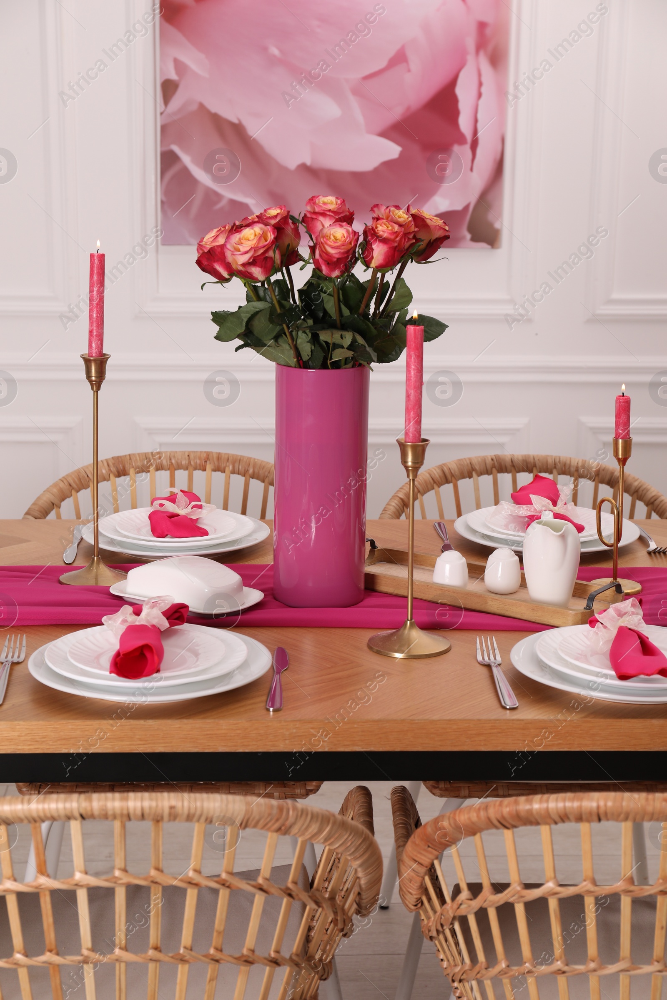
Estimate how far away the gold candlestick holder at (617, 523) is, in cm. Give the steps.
Edges: (621, 438), (606, 590)
Real span ≈ 22.6 cm
Apparent span = √((621 − 606)² + (590 − 438)²) = 153 px
Focal length ≈ 920 px
Depth = focal length × real span / apparent span = 920 × 22.6 / 153 = 135.9 cm
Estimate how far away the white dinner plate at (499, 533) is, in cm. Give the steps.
Edges: (466, 523), (612, 525)
Real span ≈ 26.5 cm
Apparent span = √((612 − 466)² + (525 − 523)²) = 146 px
Depth = focal length × real span / apparent span = 920 × 26.5 / 146 = 167.0 cm
